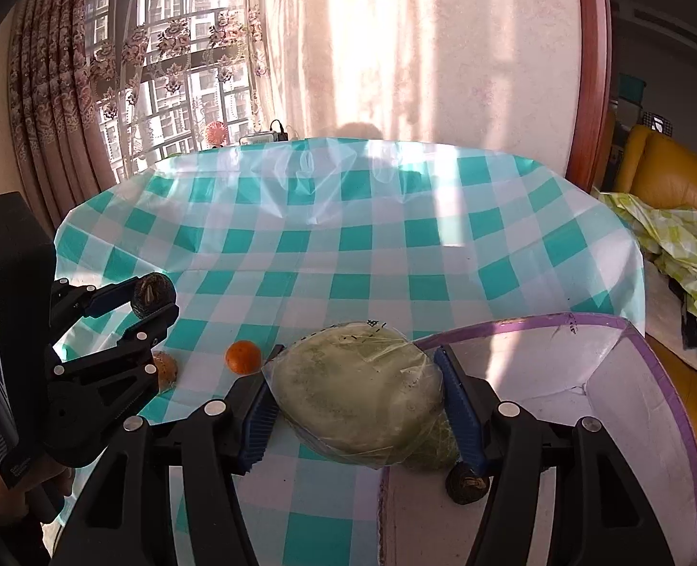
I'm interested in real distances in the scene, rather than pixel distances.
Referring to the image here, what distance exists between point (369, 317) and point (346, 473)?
0.661 ft

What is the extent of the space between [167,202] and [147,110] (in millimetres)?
936

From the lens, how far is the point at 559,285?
11.83 inches

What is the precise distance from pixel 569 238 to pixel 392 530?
0.375 meters

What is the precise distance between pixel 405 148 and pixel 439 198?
0.375 ft

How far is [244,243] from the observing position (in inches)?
20.92

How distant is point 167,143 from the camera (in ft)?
3.731

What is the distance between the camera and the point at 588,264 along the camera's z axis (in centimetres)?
26.2

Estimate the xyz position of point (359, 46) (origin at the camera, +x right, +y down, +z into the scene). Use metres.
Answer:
(0.027, -0.841, 0.801)

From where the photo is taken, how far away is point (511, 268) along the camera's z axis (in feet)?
1.191

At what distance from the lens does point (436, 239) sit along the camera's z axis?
470mm

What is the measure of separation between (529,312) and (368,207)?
33.1cm

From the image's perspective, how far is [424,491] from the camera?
0.683 feet

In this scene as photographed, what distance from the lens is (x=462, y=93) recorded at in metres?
0.654

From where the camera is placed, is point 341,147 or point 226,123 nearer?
point 341,147

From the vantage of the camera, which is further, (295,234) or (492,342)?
(295,234)

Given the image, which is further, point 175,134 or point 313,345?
point 175,134

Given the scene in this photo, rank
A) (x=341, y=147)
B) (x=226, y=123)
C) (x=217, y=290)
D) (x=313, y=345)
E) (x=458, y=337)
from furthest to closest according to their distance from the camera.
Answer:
(x=226, y=123) > (x=341, y=147) > (x=217, y=290) > (x=458, y=337) > (x=313, y=345)

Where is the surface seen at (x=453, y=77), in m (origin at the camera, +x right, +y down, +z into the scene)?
(0.290, -0.582, 0.649)

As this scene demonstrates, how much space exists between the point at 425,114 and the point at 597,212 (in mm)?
696

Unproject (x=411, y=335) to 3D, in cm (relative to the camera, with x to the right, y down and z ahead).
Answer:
(7.6, 6.5, 35.3)

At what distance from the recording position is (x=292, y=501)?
0.685ft

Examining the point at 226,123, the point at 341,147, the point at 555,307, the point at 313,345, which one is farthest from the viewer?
the point at 226,123
